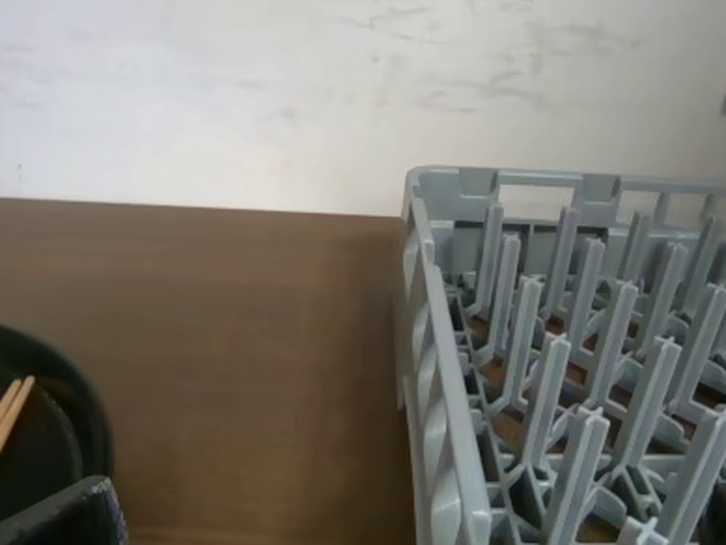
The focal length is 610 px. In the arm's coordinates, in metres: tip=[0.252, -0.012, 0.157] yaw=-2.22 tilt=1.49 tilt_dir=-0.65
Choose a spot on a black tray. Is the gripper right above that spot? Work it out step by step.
Black tray: at (60, 443)
Spot straight below the gripper: below the picture
Offset right in the picture ≈ -0.178 m
Offset up in the picture ≈ 0.171 m
Picture right, in the arm's axes = (cos(yaw), sin(yaw)) = (cos(-2.22), sin(-2.22)) = (-0.605, -0.797)
Picture up, in the arm's axes = (-sin(yaw), cos(yaw)) = (0.797, -0.605)
Move = offset right × picture right + offset up × picture up = -0.178 × (-0.605, -0.797) + 0.171 × (0.797, -0.605) = (0.244, 0.038) m
Goal = tip + move = (0.252, -0.012) + (0.244, 0.038) = (0.496, 0.026) m
Length of the move = √(0.244² + 0.038²) = 0.247 m
Lined up (within 0.02 m)? 0.247 ≥ 0.02, so no
